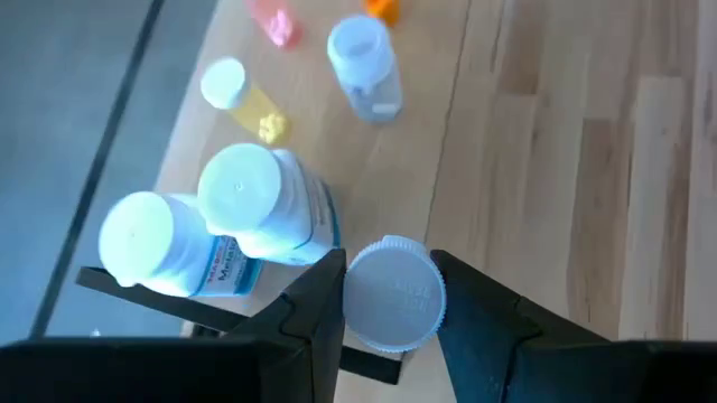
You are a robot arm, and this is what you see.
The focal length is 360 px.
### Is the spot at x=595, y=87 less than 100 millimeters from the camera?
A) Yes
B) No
B

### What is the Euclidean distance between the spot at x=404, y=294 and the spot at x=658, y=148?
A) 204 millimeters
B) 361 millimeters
B

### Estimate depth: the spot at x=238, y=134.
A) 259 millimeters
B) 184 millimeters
A

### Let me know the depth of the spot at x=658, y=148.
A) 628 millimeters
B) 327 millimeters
B

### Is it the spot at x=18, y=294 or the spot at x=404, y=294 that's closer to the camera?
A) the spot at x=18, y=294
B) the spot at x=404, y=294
B

